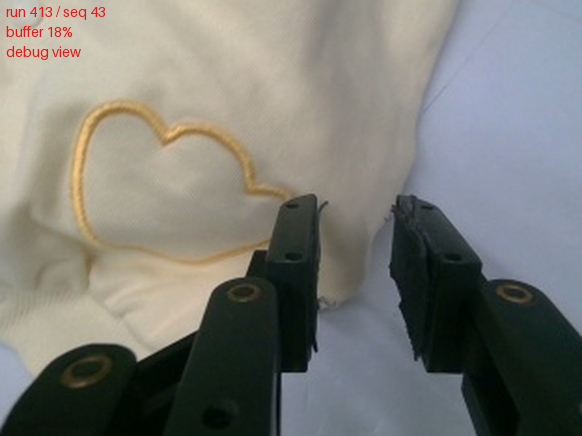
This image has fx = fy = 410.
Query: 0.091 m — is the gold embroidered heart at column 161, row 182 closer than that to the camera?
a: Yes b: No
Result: b: No
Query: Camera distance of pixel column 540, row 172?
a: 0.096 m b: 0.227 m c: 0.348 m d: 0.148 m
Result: d: 0.148 m
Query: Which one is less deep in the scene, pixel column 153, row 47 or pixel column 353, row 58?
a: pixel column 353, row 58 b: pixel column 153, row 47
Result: b: pixel column 153, row 47
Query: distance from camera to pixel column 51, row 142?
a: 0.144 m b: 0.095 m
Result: a: 0.144 m
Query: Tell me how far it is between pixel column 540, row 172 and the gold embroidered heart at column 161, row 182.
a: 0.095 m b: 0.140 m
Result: b: 0.140 m
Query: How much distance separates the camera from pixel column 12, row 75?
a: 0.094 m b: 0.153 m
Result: b: 0.153 m
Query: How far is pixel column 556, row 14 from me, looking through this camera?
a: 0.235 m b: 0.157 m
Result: b: 0.157 m
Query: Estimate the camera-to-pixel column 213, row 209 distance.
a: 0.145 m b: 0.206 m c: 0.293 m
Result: a: 0.145 m
